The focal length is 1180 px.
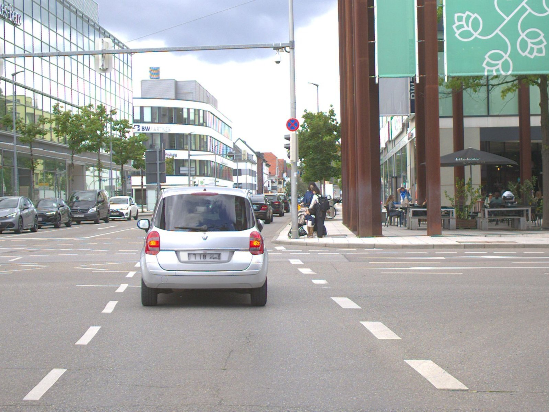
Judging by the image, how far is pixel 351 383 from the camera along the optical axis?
9274 mm

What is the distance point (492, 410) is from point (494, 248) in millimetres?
21729

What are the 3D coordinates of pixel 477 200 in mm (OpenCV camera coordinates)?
(8861, -229, 51238)

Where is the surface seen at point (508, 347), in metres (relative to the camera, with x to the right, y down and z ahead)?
(2.30, 1.39, 11.57)

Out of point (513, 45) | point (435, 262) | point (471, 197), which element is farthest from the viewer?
point (471, 197)

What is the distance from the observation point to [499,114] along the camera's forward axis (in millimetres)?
51285

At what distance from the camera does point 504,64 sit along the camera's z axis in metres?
34.3

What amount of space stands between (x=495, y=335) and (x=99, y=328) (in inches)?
168

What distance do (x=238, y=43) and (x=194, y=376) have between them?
85.9 feet

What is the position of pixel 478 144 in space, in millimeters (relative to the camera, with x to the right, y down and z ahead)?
(8876, -2679, 51280)

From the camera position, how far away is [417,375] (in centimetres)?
971

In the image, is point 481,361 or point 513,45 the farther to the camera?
point 513,45

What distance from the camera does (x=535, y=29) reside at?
34.3 metres

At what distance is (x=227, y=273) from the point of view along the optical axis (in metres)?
14.6

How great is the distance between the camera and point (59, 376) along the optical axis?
9.55m

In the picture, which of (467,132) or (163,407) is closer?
(163,407)

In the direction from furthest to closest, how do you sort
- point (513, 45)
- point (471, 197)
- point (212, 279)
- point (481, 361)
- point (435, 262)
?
point (471, 197) > point (513, 45) > point (435, 262) > point (212, 279) > point (481, 361)

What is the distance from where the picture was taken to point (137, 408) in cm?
817

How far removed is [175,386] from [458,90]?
33.5 metres

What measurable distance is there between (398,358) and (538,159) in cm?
3990

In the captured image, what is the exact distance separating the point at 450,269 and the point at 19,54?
17.7 metres

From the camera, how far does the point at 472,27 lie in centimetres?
3435

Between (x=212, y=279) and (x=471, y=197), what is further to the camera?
(x=471, y=197)
